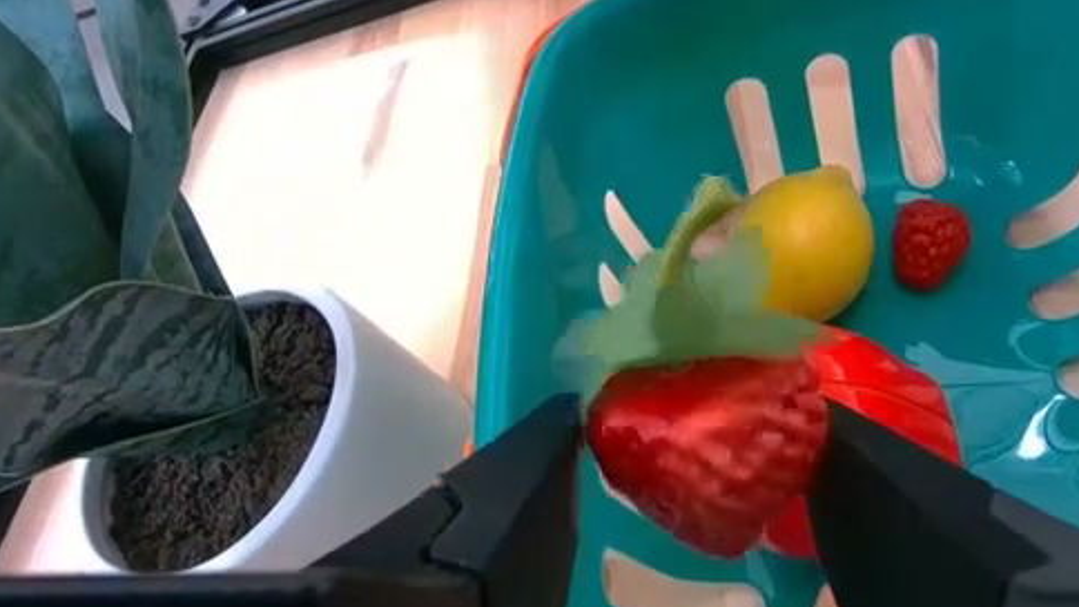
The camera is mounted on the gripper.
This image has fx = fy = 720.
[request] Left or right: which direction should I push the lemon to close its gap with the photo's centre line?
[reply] left
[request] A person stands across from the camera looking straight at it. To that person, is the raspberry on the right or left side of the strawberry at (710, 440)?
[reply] left
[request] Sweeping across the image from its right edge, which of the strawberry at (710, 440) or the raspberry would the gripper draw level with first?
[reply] the raspberry
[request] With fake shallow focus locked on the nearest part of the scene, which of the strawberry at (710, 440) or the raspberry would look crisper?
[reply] the strawberry
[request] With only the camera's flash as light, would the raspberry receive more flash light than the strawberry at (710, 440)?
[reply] no
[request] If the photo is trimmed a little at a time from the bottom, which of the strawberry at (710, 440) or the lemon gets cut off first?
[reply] the strawberry
